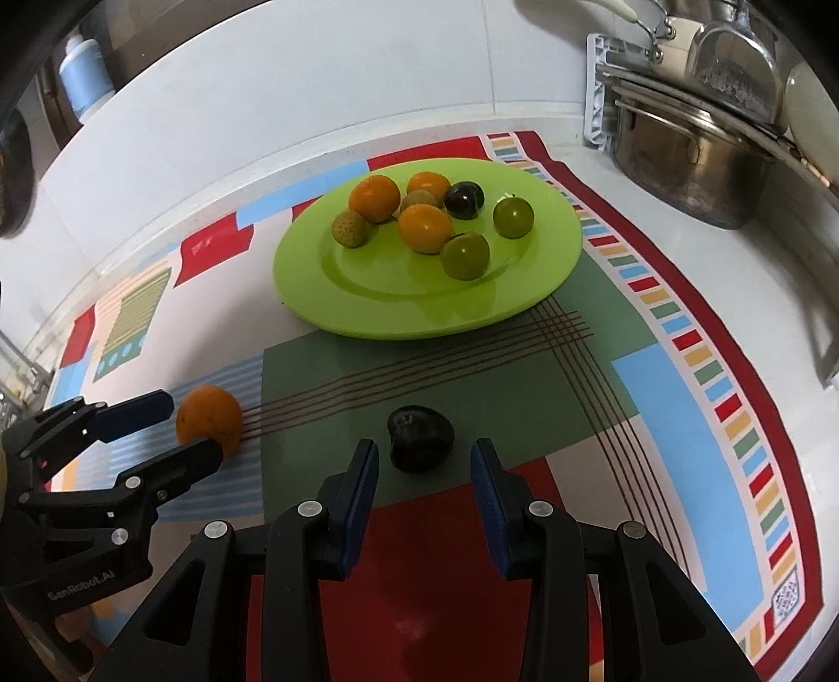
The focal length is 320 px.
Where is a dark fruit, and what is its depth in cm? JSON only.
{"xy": [420, 432], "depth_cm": 11.9}
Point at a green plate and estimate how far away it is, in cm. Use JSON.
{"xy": [377, 289], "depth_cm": 19.2}
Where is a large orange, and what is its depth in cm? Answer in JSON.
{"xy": [374, 197], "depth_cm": 21.2}
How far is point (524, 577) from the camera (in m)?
0.065
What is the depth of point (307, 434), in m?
0.149
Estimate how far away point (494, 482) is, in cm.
8.9
